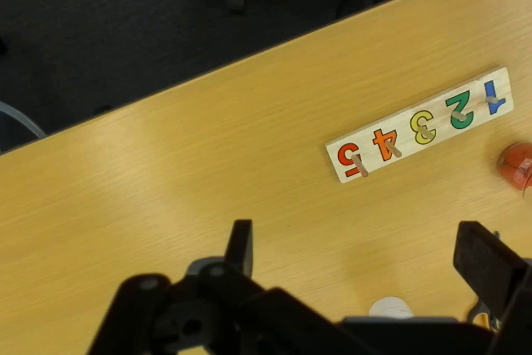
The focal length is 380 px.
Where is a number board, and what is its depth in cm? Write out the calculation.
Position in the image: (479, 99)
Endpoints: (333, 164), (510, 87)
Span in pixels = sqrt((510 - 333)^2 + (164 - 87)^2) = 193 px
Real span ≈ 21.6 cm
Distance = focal length * real span / span in pixels = 380 * 21.6 / 193 = 42.5 cm
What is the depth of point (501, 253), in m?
0.128
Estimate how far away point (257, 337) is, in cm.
9.1
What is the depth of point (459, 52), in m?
0.419
